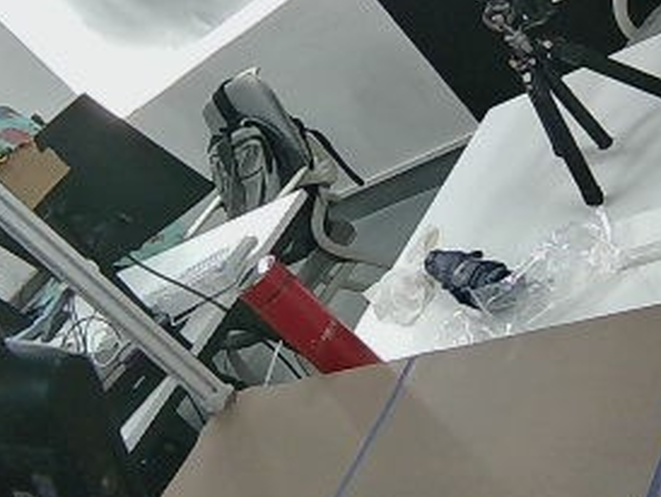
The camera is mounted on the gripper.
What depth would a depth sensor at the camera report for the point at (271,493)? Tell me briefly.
Maybe 1217 mm.

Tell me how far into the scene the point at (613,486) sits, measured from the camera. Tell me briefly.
I'd estimate 815 mm.

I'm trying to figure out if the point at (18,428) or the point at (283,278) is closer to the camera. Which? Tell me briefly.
That would be the point at (18,428).

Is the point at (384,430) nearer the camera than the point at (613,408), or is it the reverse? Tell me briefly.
Looks like the point at (613,408).

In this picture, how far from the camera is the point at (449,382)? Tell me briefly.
It's roughly 1099 mm from the lens.

